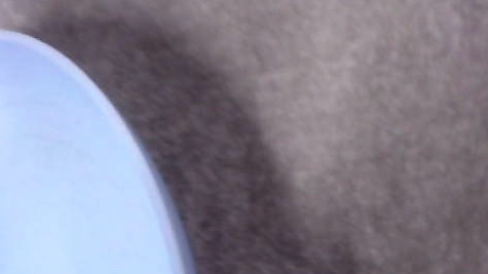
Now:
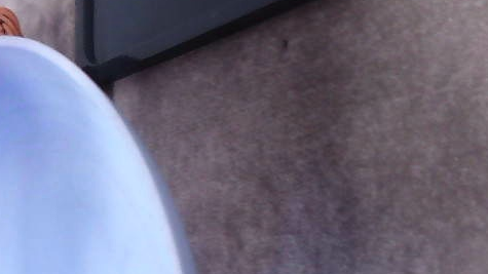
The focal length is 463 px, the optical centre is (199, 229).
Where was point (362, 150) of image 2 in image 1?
[230, 145]
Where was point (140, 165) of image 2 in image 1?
moved
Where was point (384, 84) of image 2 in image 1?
[260, 53]
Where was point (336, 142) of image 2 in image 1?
[198, 131]
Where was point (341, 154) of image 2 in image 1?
[204, 148]
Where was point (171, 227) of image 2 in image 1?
moved
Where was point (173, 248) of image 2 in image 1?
moved
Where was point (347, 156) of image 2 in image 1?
[212, 152]
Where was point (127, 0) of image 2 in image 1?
out of view
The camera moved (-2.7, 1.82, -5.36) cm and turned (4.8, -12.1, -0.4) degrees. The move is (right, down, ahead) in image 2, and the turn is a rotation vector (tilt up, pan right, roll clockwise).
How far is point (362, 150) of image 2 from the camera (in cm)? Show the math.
In image 1: (230, 145)
Lens distortion: small
With the camera's turn undone = (230, 145) rotated by (-4.8, 12.1, 0.4) degrees = (331, 183)
Parallax in y = 183 - 150 = 33 px
Pixels from centre = 183 - 229 = -46 px
Depth = (focal length · move down - pixels from centre · move ahead) / parallax = (463 · 1.82 - (-46) · (-5.36)) / 33 = (842.66 - 246.56) / 33 = 596.1 / 33 = 18.1 cm
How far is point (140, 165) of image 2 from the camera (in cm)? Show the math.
In image 1: it moved, so can't triangulate
Estimated depth ≈ 10.2 cm
